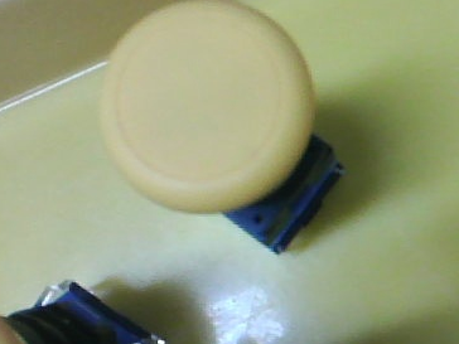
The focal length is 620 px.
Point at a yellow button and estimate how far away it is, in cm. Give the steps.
Position in the image: (208, 103)
Endpoints: (102, 105), (314, 105)
Size in pixels = 314 - 102 = 212 px
Physical size ≈ 3.9 cm
Depth = focal length × physical size / size in pixels = 620 × 3.9 / 212 = 11.4 cm
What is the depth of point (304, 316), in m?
0.182
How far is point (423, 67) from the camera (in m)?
0.188
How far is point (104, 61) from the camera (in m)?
0.193
